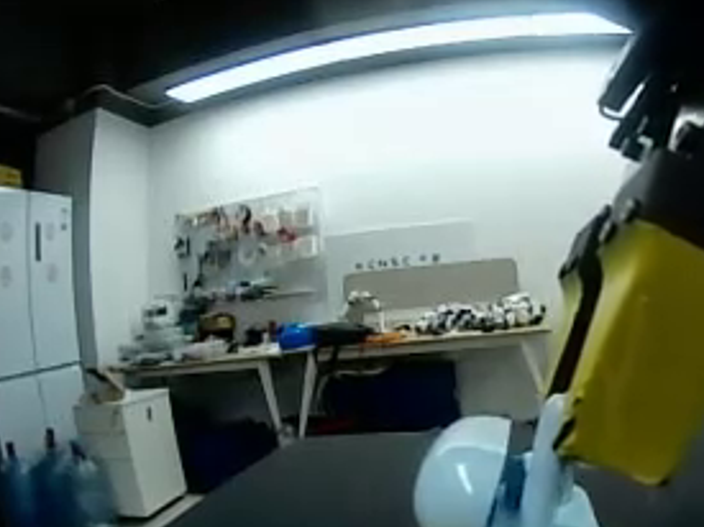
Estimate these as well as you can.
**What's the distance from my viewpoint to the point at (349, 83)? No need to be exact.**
Along the camera's viewing axis, the point at (349, 83) is 3.5 metres out.

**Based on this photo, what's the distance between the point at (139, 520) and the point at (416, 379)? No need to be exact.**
Measured point to point, the point at (139, 520) and the point at (416, 379) are 1.7 metres apart.

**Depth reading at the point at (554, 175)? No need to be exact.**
The camera sees the point at (554, 175) at a depth of 3.0 metres.

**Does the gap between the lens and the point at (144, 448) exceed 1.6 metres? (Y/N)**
Y

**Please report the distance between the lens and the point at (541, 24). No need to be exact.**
The camera sees the point at (541, 24) at a depth of 2.7 metres.

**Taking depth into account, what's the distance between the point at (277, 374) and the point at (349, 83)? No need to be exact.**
The segment joining the point at (277, 374) and the point at (349, 83) has a length of 1.9 metres.

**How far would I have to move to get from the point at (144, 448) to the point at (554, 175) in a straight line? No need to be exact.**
The straight-line distance between the point at (144, 448) and the point at (554, 175) is 2.8 metres.

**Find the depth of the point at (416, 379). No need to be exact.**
The camera's distance to the point at (416, 379) comes out to 2.9 metres.

